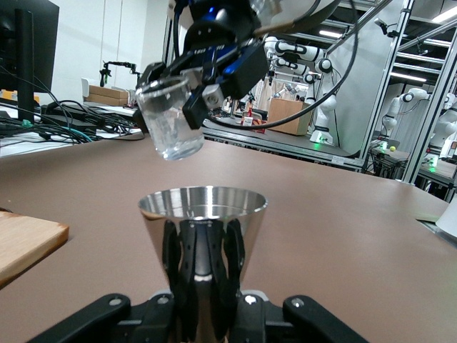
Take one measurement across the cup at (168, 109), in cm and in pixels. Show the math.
Actual size ≈ 8.2 cm
Opposite edges: (159, 80), (184, 157)
Apparent size = √((184 − 159)² + (157 − 80)²) = 81 px
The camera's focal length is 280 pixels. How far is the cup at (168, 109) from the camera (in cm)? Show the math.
Depth = focal length × actual size / apparent size = 280 × 8.2 / 81 = 28.3 cm
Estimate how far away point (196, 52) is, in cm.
31.4
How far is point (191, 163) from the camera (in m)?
0.80
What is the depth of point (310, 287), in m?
0.33
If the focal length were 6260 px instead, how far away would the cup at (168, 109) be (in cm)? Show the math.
Depth = focal length × actual size / apparent size = 6260 × 8.2 / 81 = 633.7 cm
